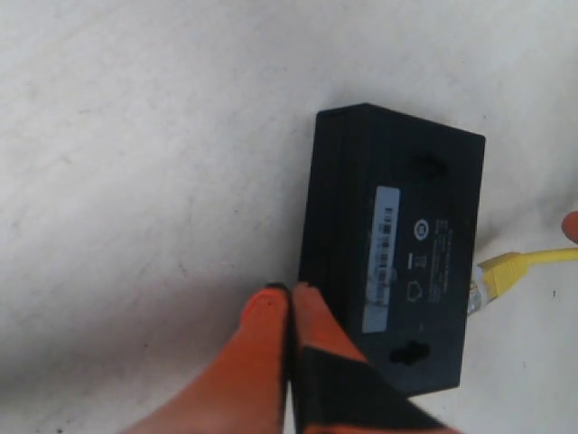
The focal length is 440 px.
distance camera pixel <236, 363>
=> 78 mm or so.
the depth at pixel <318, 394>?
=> About 69 mm.
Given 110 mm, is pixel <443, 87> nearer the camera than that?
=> Nope.
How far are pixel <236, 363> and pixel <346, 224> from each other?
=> About 53 mm.
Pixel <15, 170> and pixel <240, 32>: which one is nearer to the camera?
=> Pixel <15, 170>, by the look of it.
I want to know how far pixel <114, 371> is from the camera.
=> Its depth is about 109 mm.
